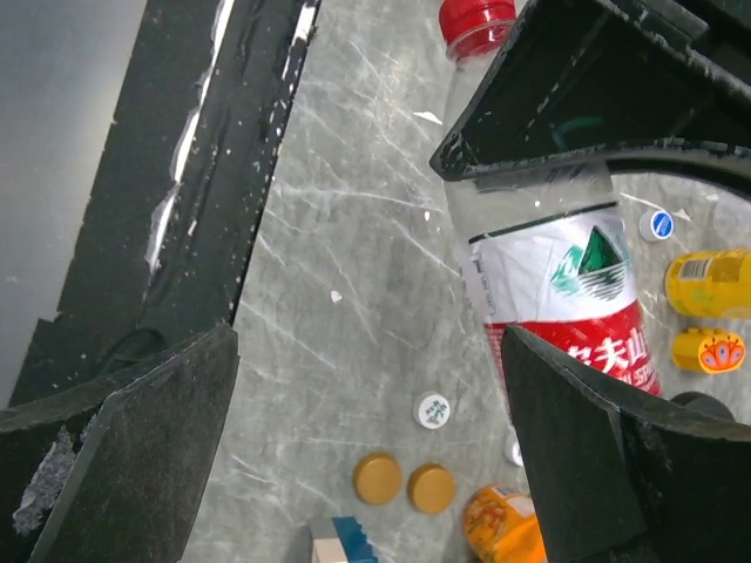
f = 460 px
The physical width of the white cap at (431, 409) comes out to 32 mm.
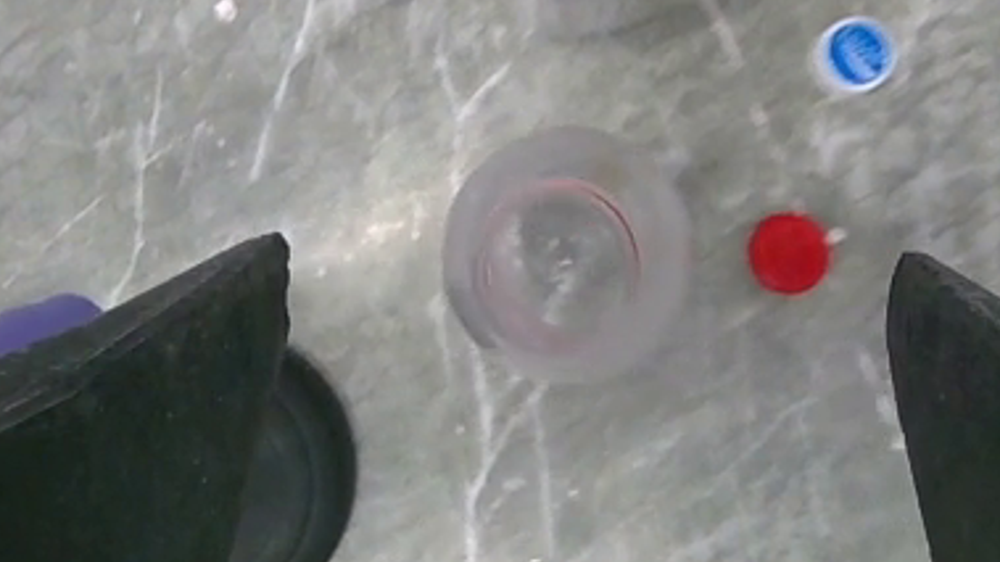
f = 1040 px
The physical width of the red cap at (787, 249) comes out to 32 mm.
